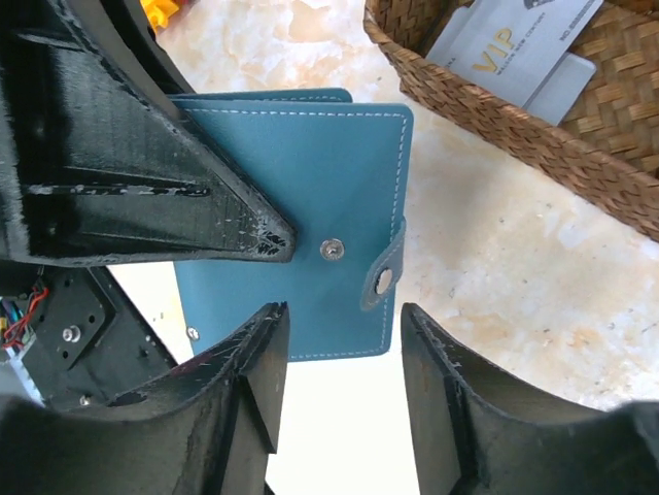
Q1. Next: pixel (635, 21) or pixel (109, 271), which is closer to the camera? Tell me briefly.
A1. I'd say pixel (635, 21).

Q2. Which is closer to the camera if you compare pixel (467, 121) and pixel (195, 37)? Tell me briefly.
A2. Going with pixel (467, 121).

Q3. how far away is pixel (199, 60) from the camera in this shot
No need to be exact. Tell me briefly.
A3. Close to 13 inches.

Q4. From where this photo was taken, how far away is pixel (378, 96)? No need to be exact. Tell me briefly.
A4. It's roughly 11 inches from the lens.

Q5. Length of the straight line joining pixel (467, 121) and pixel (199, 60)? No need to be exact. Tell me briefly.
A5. It comes to 9 inches.

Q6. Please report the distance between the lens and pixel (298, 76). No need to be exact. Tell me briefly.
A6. It's 12 inches away.

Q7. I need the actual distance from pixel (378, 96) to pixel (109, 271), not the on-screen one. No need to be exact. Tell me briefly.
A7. About 10 inches.

